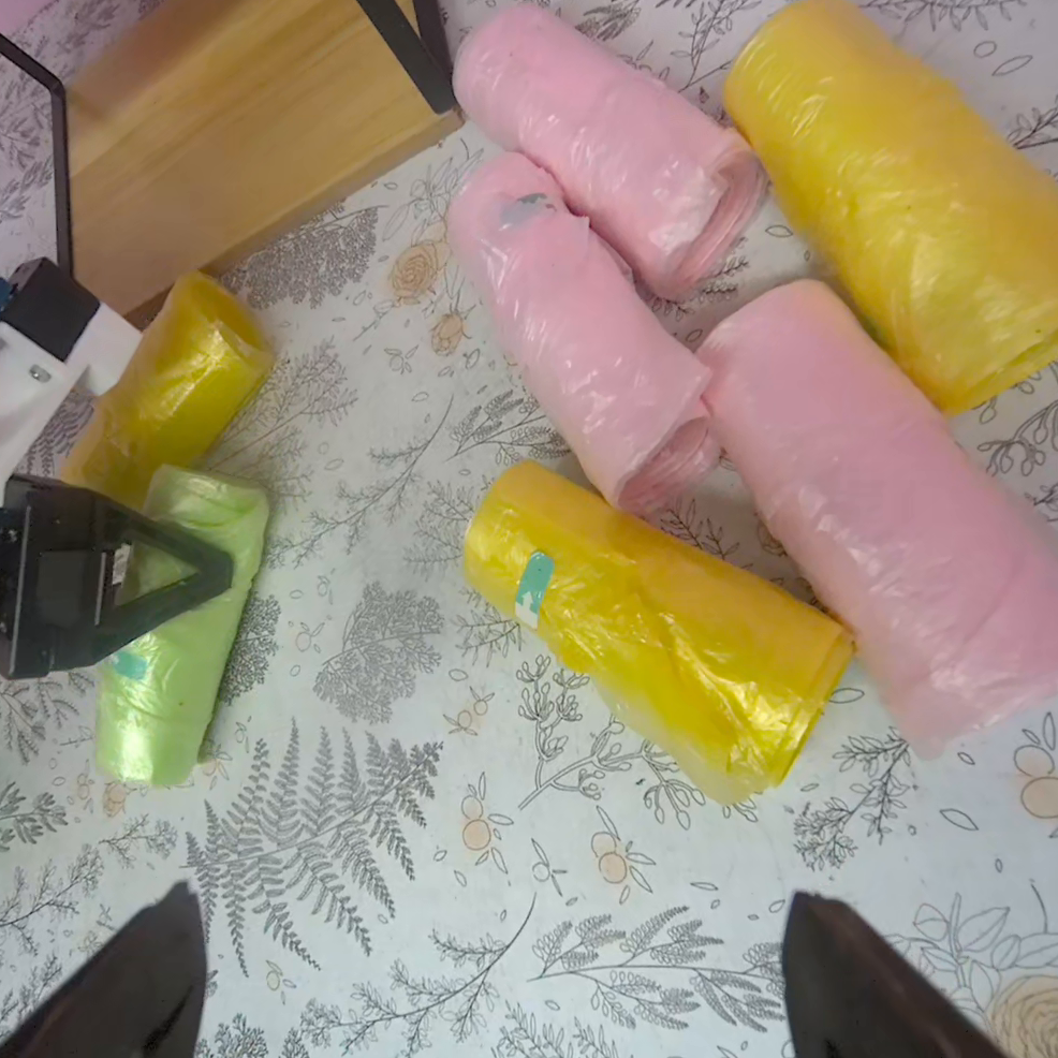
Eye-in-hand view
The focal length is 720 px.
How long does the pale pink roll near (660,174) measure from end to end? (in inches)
5.4 inches
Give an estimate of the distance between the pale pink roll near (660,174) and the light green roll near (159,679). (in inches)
11.5 inches
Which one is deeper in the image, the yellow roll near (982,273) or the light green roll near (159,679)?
the light green roll
